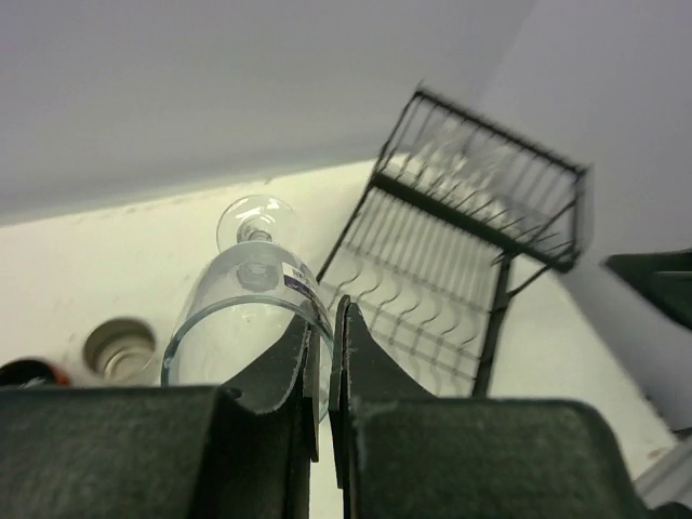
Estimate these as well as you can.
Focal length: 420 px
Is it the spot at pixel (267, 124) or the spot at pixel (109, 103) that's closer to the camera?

spot at pixel (109, 103)

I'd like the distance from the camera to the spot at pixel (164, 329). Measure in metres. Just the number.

0.576

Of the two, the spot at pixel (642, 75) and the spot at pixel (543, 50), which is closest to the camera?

spot at pixel (642, 75)

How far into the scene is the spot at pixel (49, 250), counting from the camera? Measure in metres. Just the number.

0.594

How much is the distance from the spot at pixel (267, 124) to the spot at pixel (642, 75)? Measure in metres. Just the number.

0.599

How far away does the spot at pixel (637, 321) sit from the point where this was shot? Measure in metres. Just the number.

0.744

